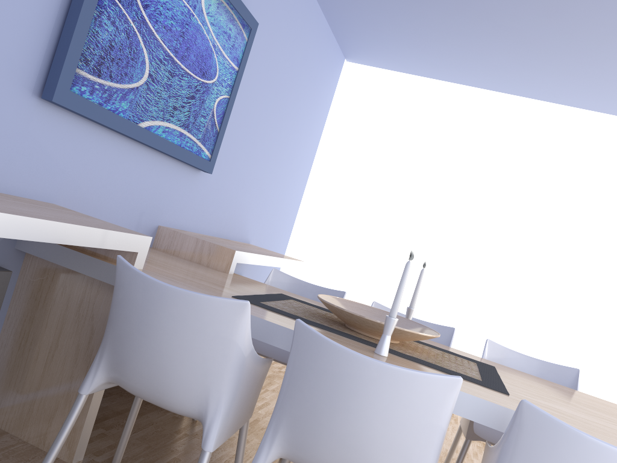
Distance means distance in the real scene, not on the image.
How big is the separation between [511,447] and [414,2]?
304cm

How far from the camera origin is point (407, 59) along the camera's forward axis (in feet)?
14.8

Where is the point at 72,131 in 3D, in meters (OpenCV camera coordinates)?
(-0.91, -0.39, 2.06)

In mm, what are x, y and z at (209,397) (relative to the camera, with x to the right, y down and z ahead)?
(-273, 458, 1474)

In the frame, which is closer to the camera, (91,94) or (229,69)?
(91,94)

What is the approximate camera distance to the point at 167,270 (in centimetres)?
210

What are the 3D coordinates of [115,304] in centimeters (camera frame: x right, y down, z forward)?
(-56, 21, 155)

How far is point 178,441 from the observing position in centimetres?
231

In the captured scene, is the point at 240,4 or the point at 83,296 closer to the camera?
the point at 83,296

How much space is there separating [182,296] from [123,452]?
2.80 feet

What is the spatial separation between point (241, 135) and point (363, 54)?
1.83 metres

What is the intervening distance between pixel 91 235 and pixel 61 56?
0.68 m

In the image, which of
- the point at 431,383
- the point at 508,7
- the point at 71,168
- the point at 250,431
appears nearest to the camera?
the point at 431,383

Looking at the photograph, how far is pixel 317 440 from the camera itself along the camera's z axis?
1.35 meters

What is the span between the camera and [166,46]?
7.67 ft

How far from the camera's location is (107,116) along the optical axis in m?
2.11

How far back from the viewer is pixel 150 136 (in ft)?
7.89

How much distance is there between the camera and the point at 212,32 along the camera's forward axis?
2644 millimetres

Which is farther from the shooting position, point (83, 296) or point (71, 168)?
point (71, 168)

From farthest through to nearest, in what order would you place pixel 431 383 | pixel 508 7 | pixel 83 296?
pixel 508 7
pixel 83 296
pixel 431 383

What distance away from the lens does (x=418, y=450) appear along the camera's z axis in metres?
1.30

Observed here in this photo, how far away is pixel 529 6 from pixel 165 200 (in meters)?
2.38

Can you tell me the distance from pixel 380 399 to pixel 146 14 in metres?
1.76
